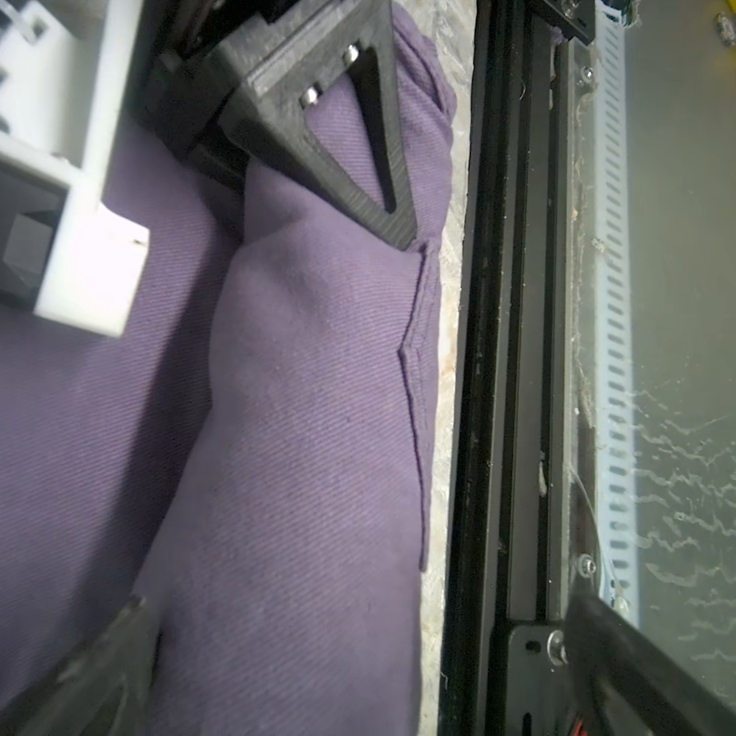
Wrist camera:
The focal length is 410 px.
Operator: How much space is there between your fingertips and the roll at [289, 413]? Answer in centimeters. No need to be exact.
Robot: approx. 5 centimetres
